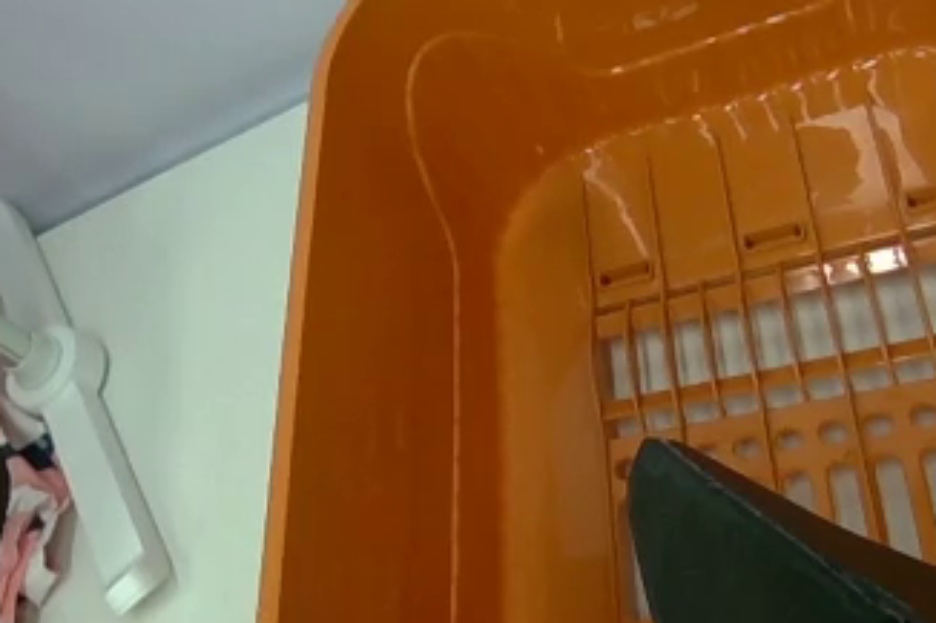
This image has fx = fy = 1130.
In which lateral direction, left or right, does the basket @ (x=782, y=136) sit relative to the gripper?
That's right.
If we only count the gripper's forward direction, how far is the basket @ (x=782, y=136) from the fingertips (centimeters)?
The basket @ (x=782, y=136) is 30.0 centimeters ahead.
